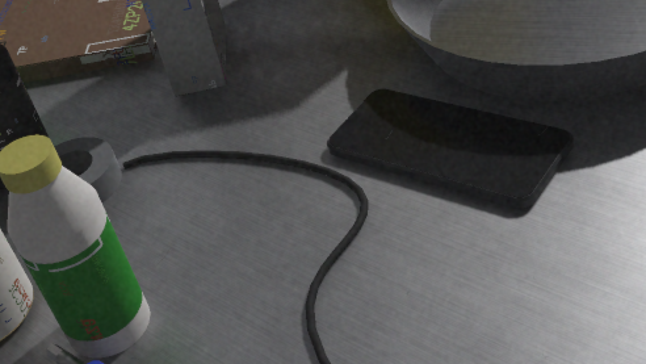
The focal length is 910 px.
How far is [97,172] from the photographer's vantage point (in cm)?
60.4

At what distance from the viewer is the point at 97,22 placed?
0.771 m

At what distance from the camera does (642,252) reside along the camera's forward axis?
0.494m

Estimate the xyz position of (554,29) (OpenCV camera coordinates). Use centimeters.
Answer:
(16.2, -10.7, 65.6)

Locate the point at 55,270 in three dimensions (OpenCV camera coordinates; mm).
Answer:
(-137, 45, 458)

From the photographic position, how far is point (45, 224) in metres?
0.444

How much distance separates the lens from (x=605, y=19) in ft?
2.145

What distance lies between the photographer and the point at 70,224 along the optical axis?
1.470 feet

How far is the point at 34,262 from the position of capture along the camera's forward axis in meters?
0.457

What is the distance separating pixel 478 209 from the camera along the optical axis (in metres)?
0.540

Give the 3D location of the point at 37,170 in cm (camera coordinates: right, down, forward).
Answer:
(-13.8, -0.6, 43.2)

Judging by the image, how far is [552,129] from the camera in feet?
1.868
